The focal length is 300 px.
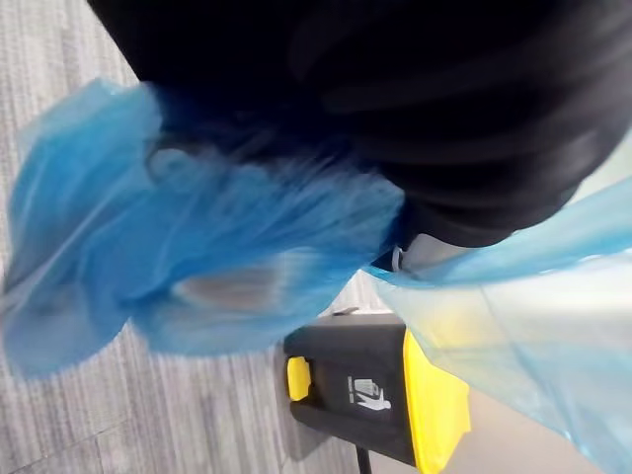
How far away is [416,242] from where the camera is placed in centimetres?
10.0

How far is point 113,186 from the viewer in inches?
2.67

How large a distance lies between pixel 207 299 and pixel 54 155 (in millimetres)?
48

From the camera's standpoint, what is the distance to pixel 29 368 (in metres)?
0.088

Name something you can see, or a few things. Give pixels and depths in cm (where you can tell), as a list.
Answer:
- trash can (396,396): 65.9 cm
- bag (197,256)

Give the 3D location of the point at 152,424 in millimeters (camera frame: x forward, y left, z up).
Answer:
(581, 335, -347)

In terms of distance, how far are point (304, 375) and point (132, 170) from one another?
0.875 m

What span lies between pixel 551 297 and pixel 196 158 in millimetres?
237

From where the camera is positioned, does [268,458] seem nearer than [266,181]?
No

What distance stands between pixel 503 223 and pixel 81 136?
3.89 inches

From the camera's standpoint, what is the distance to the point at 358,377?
0.730 meters

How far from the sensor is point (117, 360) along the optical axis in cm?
54.5

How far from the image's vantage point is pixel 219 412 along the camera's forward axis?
2.295ft

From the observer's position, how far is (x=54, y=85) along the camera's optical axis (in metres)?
0.499

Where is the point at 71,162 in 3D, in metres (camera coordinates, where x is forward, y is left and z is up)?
(0.067, 0.057, 0.019)

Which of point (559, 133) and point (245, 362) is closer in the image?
point (559, 133)

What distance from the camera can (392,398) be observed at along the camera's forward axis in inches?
26.19

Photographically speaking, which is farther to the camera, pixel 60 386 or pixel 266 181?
pixel 60 386
